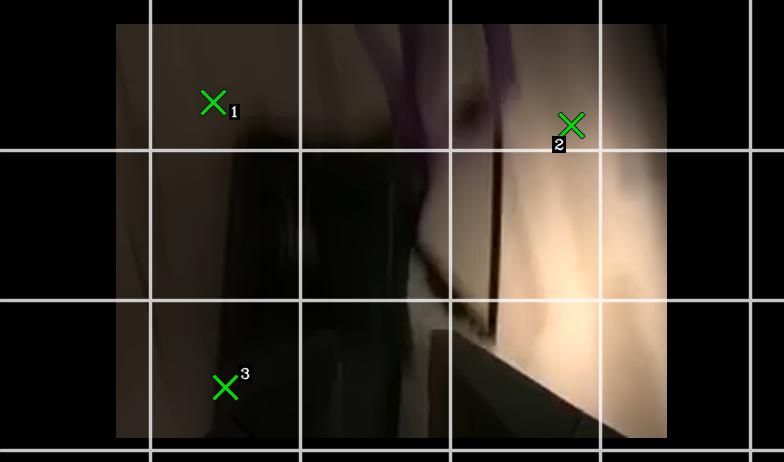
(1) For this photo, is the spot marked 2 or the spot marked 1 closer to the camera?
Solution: The spot marked 1
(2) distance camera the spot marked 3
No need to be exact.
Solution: 0.34 metres
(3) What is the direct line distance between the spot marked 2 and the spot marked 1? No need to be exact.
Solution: 0.23 metres
